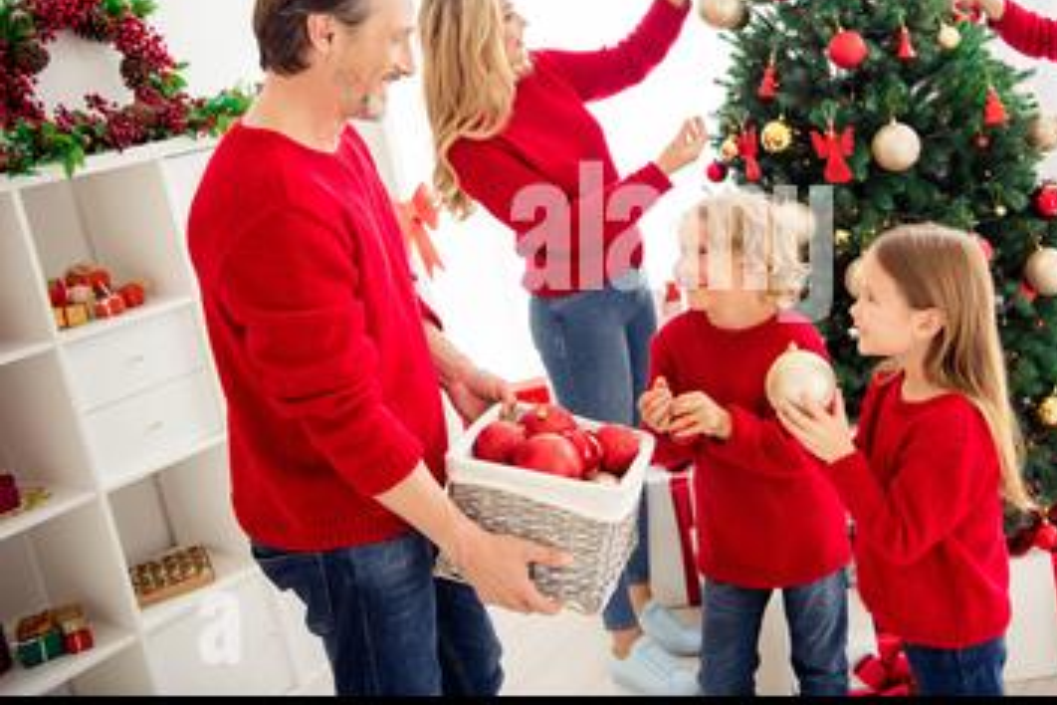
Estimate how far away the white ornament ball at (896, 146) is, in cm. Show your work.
Opposite edges: (894, 120), (894, 172)
Real size ~ 10.3 cm
Size in the image = 172 - 120 = 52 px
Focal length ~ 1170 px
Distance = focal length * real size / size in the image = 1170 * 10.3 / 52 = 231.8 cm
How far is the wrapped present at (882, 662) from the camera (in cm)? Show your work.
Opposite edges: (852, 677), (912, 678)
Real size ~ 12.0 cm
Size in the image = sqrt((912 - 852)**2 + (678 - 677)**2) = 60 px
Distance = focal length * real size / size in the image = 1170 * 12.0 / 60 = 234.0 cm
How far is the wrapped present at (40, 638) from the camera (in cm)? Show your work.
Opposite edges: (14, 650), (63, 633)
Real size ~ 10.8 cm
Size in the image = sqrt((63 - 14)**2 + (650 - 633)**2) = 52 px
Distance = focal length * real size / size in the image = 1170 * 10.8 / 52 = 243.0 cm
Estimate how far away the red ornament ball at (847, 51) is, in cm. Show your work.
Opposite edges: (827, 49), (868, 49)
Real size ~ 8.0 cm
Size in the image = 868 - 827 = 41 px
Distance = focal length * real size / size in the image = 1170 * 8.0 / 41 = 228.3 cm
